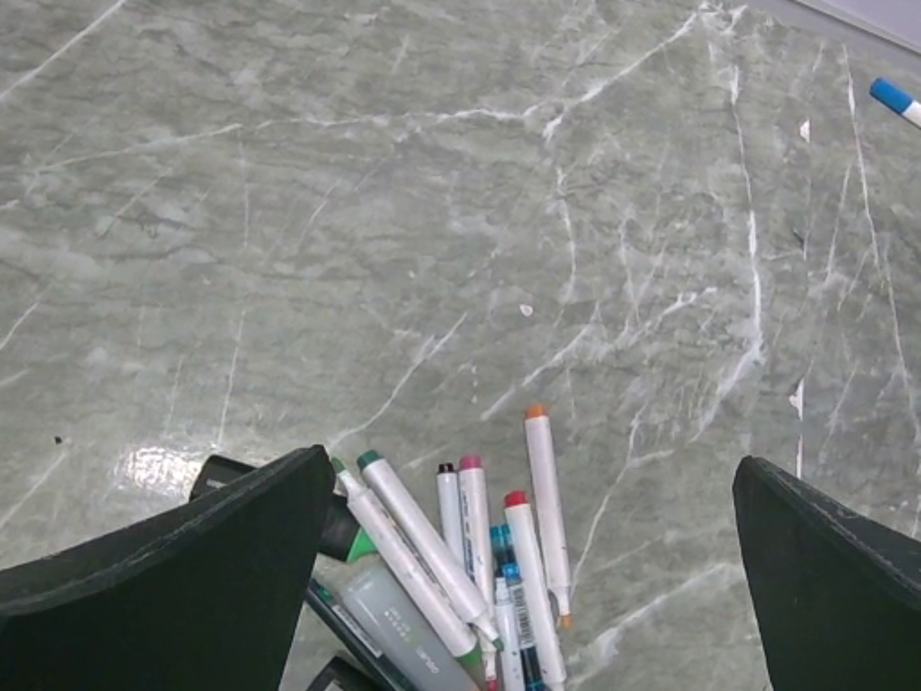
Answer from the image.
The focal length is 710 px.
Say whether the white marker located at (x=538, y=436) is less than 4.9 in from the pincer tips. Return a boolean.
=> False
